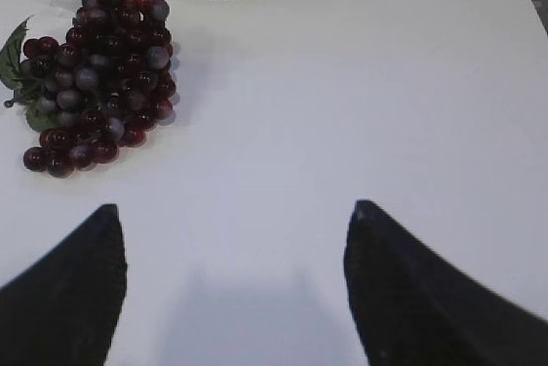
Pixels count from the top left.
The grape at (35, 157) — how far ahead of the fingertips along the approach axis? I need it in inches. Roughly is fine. roughly 9in
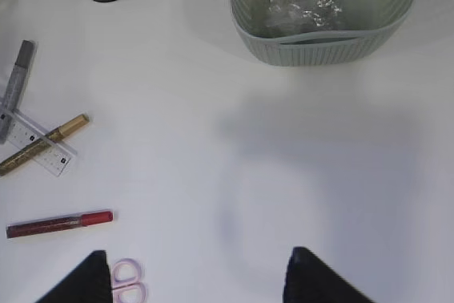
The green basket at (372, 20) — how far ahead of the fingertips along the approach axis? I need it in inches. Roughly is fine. roughly 12in
